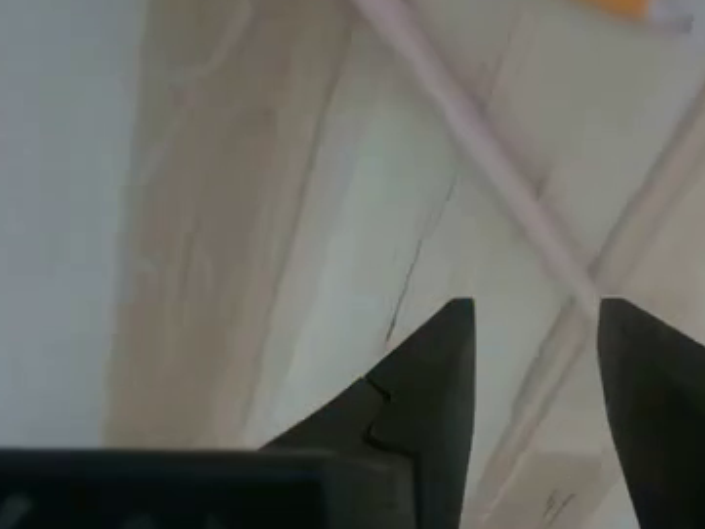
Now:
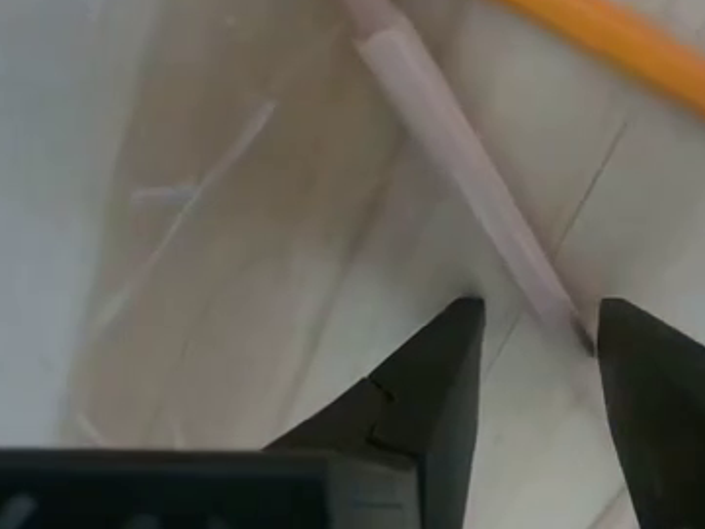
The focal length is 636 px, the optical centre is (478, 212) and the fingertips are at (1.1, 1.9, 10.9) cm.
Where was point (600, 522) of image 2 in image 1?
[549, 338]
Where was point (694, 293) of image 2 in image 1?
[599, 149]
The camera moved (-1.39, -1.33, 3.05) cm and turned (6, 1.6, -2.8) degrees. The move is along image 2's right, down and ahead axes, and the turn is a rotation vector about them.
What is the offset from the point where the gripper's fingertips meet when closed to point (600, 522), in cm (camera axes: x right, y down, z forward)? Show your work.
In image 1: (549, 338)
Lens distortion: small
Corrected for the turn = (549, 338) rotated by (-6, -1.6, 2.8) degrees = (525, 411)
Disparity in y = 411 − 522 = -111 px
Pixels from centre = 411 − 212 = 199 px
Depth = (focal length × move down − pixels from centre × move ahead) ÷ disparity = (636 × (-1.33) − 199 × 3.05) ÷ (-111) = (-845.88 − 606.95) ÷ (-111) = -1452.83 ÷ (-111) = 13.1 cm
Right of the camera = (x − centre x) × depth ÷ focal length = (600 − 478) × 13.1 ÷ 636 = 2.5 cm
Down from the camera = (y − centre y) × depth ÷ focal length = (522 − 212) × 13.1 ÷ 636 = 6.4 cm
From the fingertips = (right, down, depth) − fingertips = (2.5, 6.4, 13.1) − (1.1, 1.9, 10.9) = (1.4, 4.5, 2.2) cm
Between the fingers? no
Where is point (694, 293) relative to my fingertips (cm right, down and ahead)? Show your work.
In image 1: (599, 149)
Lens distortion: small
Corrected for the turn = (599, 149) rotated by (-6, -1.6, 2.8) degrees = (581, 221)
Disparity in x = 581 − 694 = -113 px
Pixels from centre = 581 − 478 = 103 px
Depth = (focal length × move right − pixels from centre × move ahead) ÷ disparity = (636 × (-1.39) − 103 × 3.05) ÷ (-113) = (-884.04 − 314.15) ÷ (-113) = -1198.19 ÷ (-113) = 10.6 cm
Right of the camera = (x − centre x) × depth ÷ focal length = (694 − 478) × 10.6 ÷ 636 = 3.6 cm
Down from the camera = (y − centre y) × depth ÷ focal length = (293 − 212) × 10.6 ÷ 636 = 1.4 cm
From the fingertips = (right, down, depth) − fingertips = (3.6, 1.4, 10.6) − (1.1, 1.9, 10.9) = (2.5, -0.5, -0.3) cm
Between the fingers? maybe
